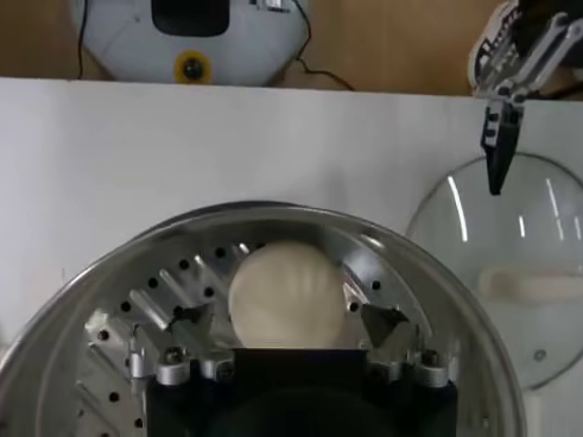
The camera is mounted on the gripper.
<question>Find the depth of the perforated tray at (113, 358). Answer in a sentence.</question>
<answer>The depth is 9.7 inches.</answer>
<question>What margin of depth does the surface at (454, 264) have over the surface at (220, 146)? Answer in a sentence.</question>
<answer>My estimate is 2.4 inches.</answer>
<question>Camera-to-surface at (154, 257) range? Tell me briefly.</question>
<answer>Estimated at 9.6 inches.</answer>
<question>I want to know how far the surface at (500, 128) is from the camera. Tell me briefly.</question>
<answer>Estimated at 11.7 inches.</answer>
<question>Please tell me the depth of the surface at (366, 146) as seen from the camera. Answer in a sentence.</question>
<answer>The surface at (366, 146) sits about 17.1 inches away.</answer>
